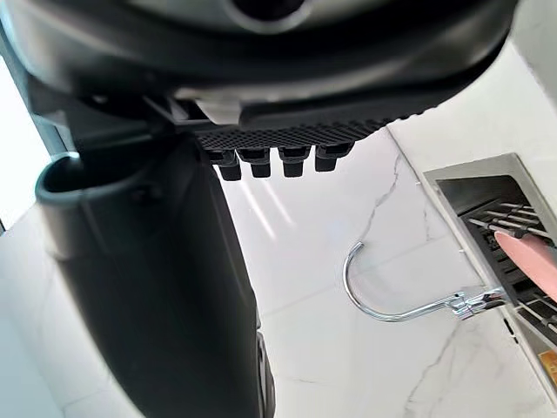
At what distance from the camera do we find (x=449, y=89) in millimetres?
54

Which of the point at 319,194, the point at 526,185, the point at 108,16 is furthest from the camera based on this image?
the point at 319,194

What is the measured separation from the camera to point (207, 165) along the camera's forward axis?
6.0cm

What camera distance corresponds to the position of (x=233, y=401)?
2.74 inches

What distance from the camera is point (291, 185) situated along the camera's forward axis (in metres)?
0.764

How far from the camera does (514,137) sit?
0.971 ft

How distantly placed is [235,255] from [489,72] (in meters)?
0.360

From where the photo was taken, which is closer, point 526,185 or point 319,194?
point 526,185

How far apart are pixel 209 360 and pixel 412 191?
2.339ft

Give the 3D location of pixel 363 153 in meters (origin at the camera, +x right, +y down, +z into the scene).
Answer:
(0.214, -0.156, 0.705)

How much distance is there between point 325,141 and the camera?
0.275 ft

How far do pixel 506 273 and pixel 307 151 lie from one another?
59.0cm

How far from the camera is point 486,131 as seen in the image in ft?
1.137

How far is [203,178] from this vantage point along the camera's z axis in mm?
57

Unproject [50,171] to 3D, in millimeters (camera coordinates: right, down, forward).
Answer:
(-42, -7, 47)

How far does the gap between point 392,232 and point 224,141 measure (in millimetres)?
695

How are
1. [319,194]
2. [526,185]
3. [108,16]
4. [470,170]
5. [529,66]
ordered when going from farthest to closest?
[319,194], [470,170], [526,185], [529,66], [108,16]

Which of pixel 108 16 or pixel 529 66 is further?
pixel 529 66

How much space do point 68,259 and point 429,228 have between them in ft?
2.449

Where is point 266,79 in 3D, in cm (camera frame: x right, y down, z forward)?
(-0.3, -2.4, 4.9)

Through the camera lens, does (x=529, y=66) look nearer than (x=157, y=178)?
No

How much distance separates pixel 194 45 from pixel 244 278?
55 millimetres

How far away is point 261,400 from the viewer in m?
0.082
